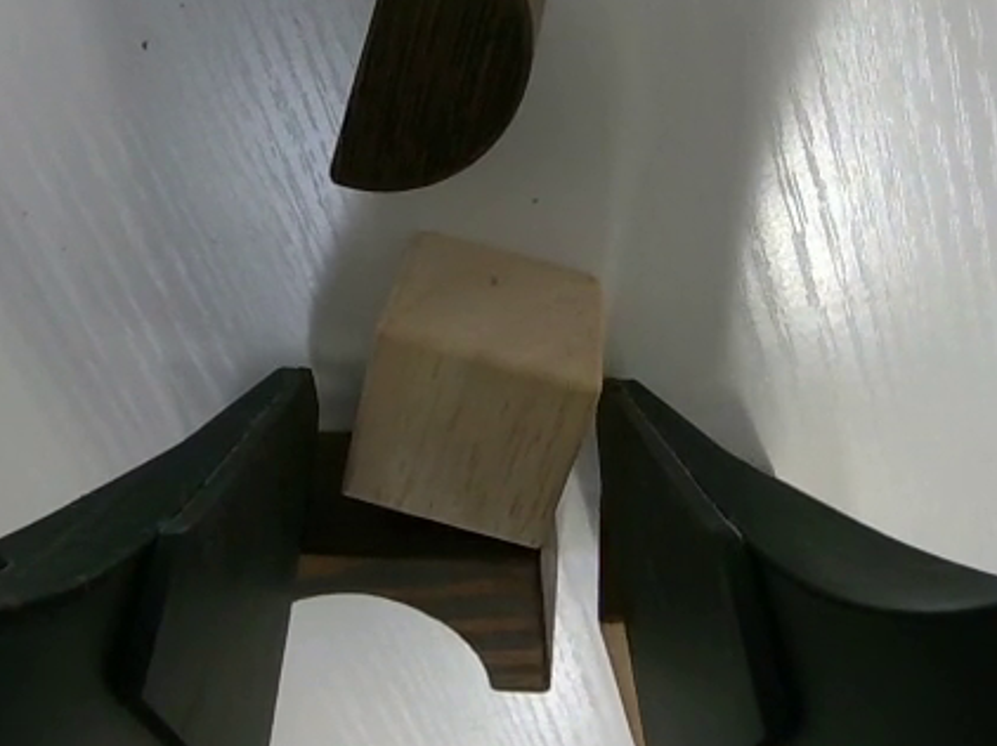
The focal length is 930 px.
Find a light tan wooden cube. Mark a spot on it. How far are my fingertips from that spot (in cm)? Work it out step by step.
Where the fingertips would meet: at (448, 399), depth ≈ 14.9 cm
Light tan wooden cube: at (483, 376), depth ≈ 11.8 cm
Forward = object depth − fingertip depth = 11.8 − 14.9 = -3.1 cm
Right of the fingertips ≈ 0.5 cm
Down from the fingertips ≈ -0.7 cm
Total distance = √(forward² + right² + down²) = √((-3.1)² + 0.5² + (-0.7)²) = 3.2 cm
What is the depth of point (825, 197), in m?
0.131
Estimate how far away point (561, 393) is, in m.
0.117
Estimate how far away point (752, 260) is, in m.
0.137
